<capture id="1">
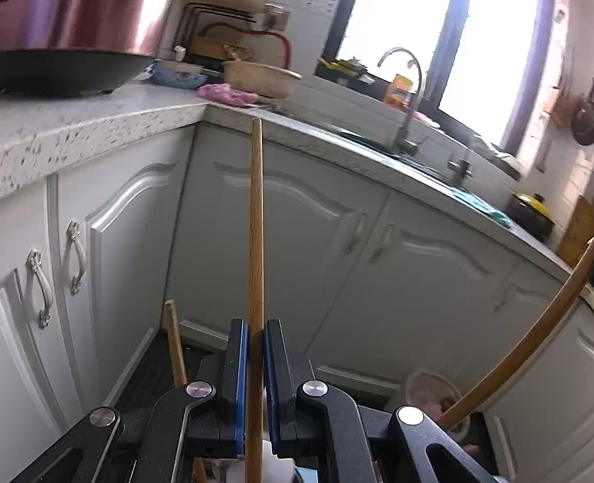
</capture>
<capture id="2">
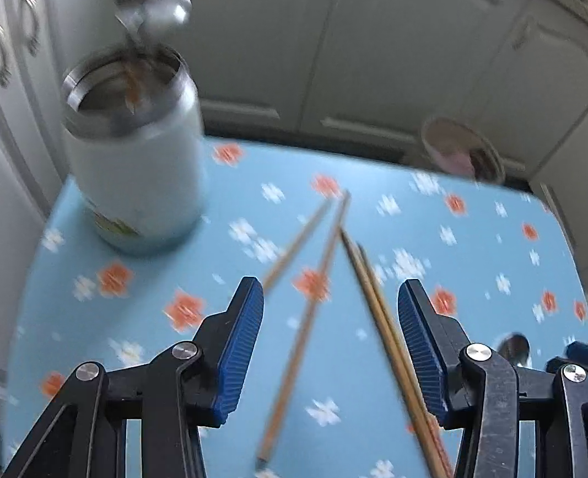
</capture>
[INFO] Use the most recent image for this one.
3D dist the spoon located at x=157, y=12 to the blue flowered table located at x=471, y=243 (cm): 35.0
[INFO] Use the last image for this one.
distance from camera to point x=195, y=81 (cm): 83.5
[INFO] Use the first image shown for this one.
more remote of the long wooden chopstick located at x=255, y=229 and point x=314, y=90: point x=314, y=90
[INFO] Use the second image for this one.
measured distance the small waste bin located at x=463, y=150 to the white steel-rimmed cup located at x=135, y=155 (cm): 95.8
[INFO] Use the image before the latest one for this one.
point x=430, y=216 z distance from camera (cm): 69.5
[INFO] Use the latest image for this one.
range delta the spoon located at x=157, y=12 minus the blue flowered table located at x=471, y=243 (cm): -13.8
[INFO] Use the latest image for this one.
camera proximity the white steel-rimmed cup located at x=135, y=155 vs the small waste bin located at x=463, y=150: white steel-rimmed cup
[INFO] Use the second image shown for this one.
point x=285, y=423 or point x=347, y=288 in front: point x=285, y=423
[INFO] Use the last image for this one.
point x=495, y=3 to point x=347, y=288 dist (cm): 78.7
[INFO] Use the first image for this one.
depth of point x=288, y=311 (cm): 84.6
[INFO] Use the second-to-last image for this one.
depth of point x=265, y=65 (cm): 78.2
